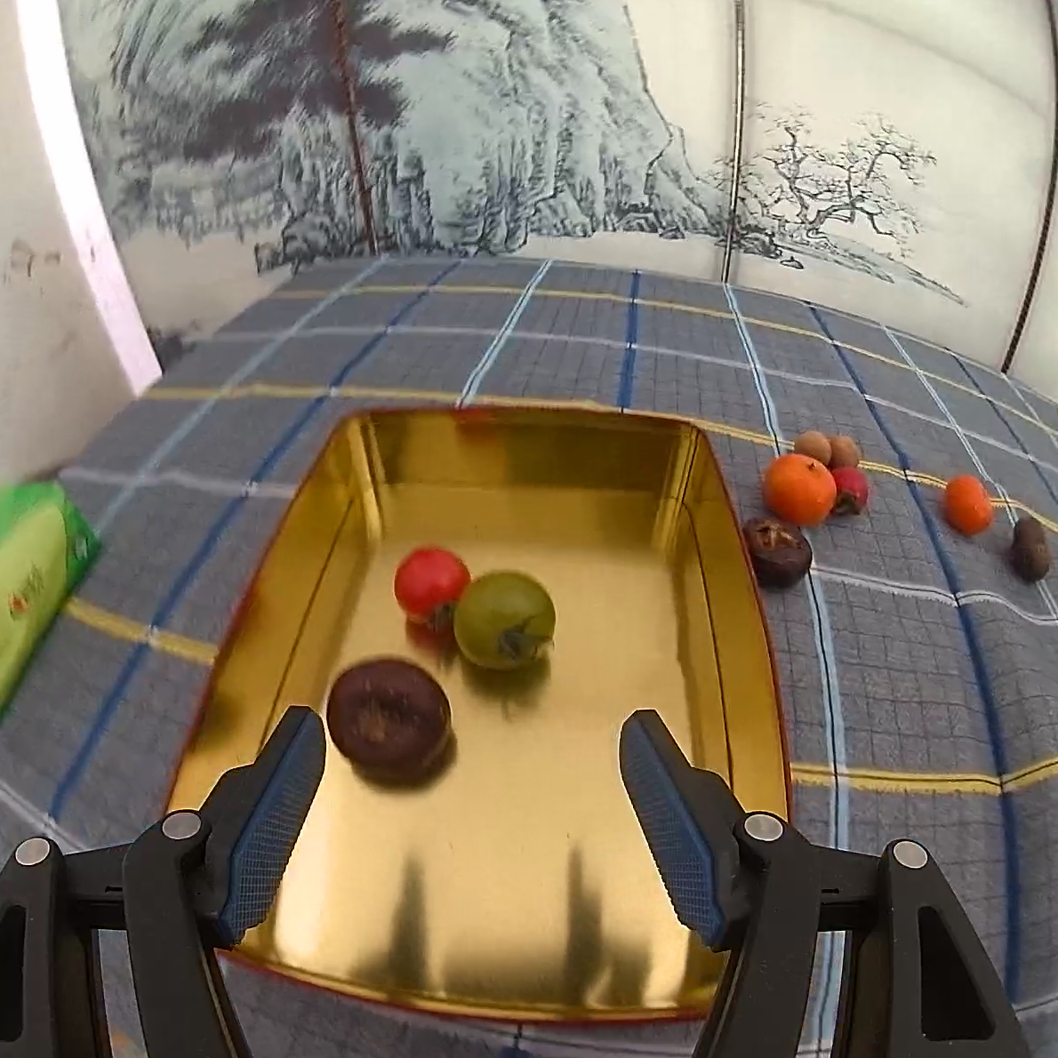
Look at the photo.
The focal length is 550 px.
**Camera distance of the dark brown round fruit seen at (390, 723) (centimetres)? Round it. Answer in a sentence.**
From the viewpoint of this photo, the dark brown round fruit seen at (390, 723) is 17 centimetres away.

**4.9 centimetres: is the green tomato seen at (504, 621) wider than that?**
no

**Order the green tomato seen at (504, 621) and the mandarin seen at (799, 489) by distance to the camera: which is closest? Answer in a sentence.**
Of the green tomato seen at (504, 621) and the mandarin seen at (799, 489), nearest the camera position is the green tomato.

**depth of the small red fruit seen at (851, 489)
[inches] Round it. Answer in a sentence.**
The range from the camera to the small red fruit seen at (851, 489) is 10 inches.

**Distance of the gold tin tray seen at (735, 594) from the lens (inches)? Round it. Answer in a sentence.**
The gold tin tray seen at (735, 594) appears at a camera distance of 7 inches.

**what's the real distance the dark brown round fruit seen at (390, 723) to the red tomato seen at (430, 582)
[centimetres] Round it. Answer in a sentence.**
The distance of the dark brown round fruit seen at (390, 723) from the red tomato seen at (430, 582) is about 6 centimetres.

